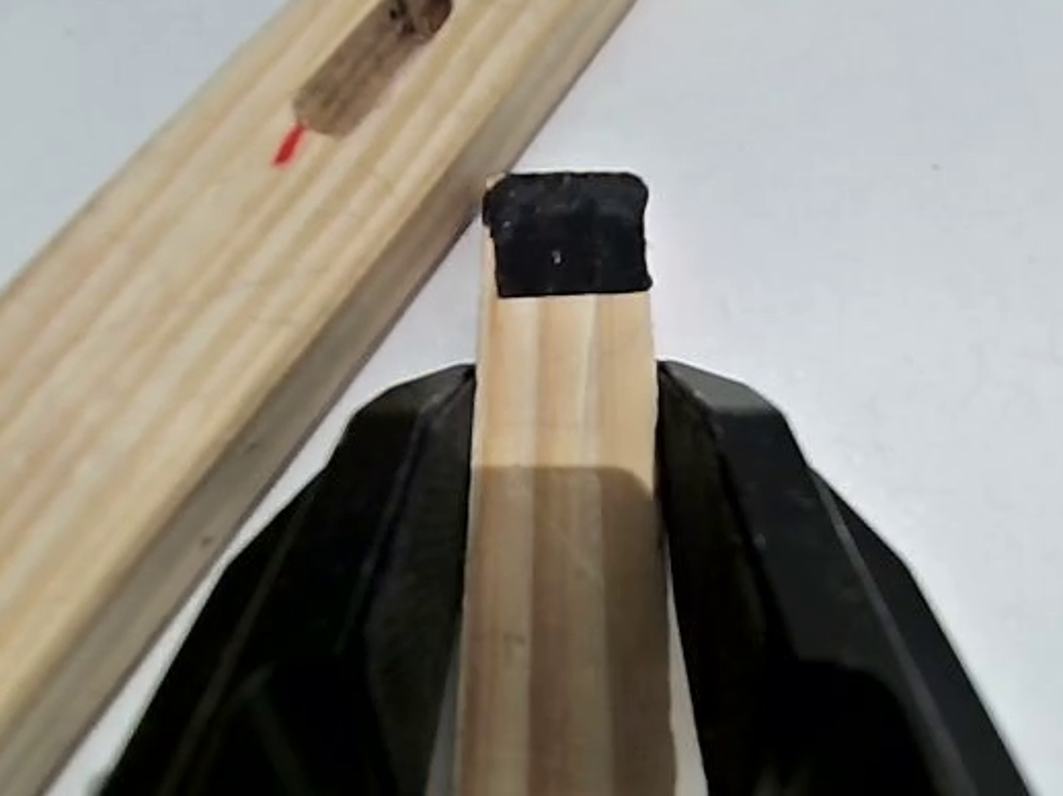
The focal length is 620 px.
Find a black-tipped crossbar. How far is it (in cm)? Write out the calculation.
Pixel: (563, 366)
Edges: (470, 484), (655, 484)
Apparent size = 655 - 470 = 185 px
Real size ≈ 2.5 cm
Depth = focal length * real size / apparent size = 620 * 2.5 / 185 = 8.4 cm
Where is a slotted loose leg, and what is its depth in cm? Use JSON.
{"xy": [304, 161], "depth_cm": 9.5}
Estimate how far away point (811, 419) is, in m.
0.096
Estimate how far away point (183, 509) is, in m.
0.080
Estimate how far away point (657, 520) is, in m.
0.083
